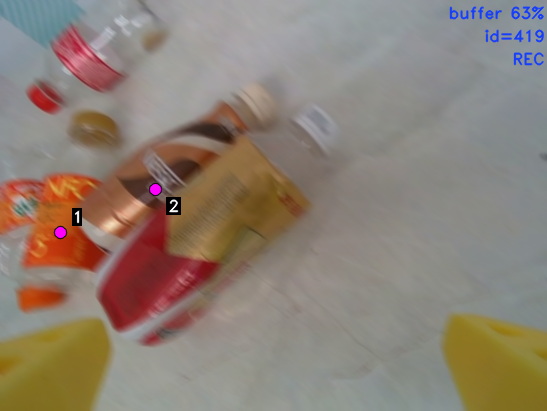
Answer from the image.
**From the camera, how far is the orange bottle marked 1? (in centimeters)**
25.2

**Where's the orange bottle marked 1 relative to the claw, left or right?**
left

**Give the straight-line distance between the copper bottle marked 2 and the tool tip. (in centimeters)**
16.6

